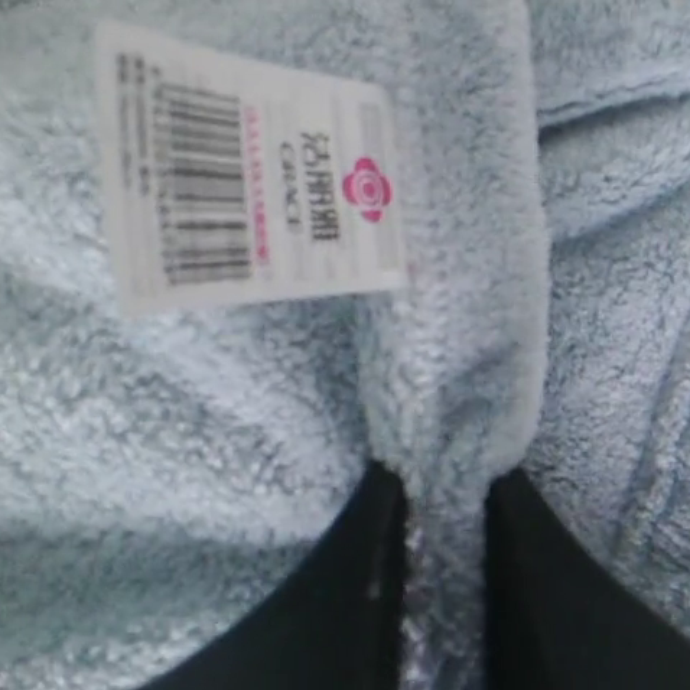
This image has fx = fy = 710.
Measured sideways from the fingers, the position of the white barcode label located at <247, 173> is 1 in left.
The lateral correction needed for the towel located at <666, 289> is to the right.
